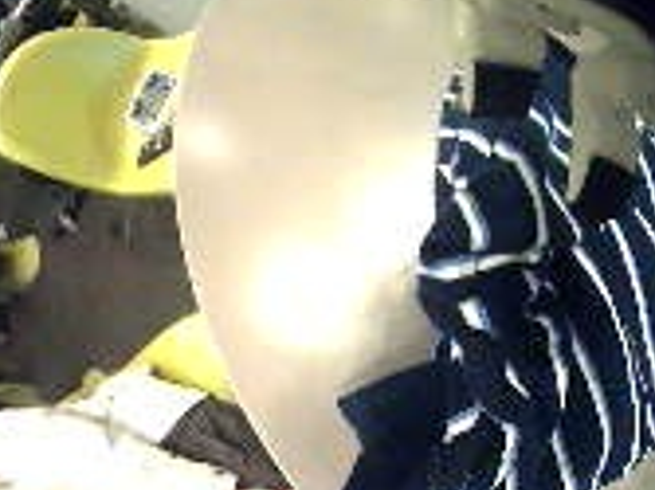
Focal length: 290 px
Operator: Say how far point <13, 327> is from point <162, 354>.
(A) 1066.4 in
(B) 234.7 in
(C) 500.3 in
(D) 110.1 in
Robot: D
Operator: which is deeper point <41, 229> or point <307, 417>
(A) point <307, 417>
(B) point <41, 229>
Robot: B
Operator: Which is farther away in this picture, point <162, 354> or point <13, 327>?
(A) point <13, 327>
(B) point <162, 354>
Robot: A
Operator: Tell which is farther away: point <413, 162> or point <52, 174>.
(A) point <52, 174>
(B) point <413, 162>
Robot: A
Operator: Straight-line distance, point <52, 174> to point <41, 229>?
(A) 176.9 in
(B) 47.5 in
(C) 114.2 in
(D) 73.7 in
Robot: D
